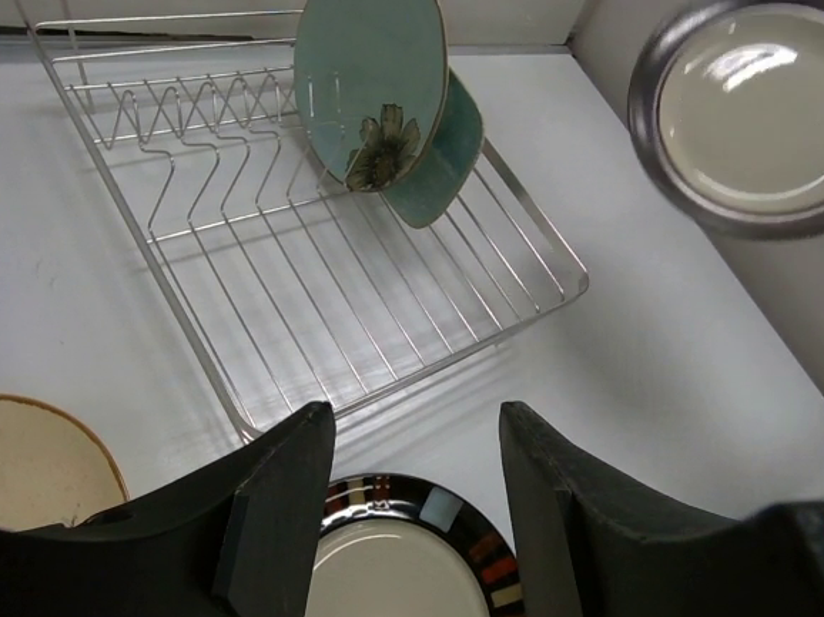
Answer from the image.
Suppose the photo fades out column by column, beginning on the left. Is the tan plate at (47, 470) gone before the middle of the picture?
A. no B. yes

B.

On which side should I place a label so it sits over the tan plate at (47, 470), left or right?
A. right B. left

B.

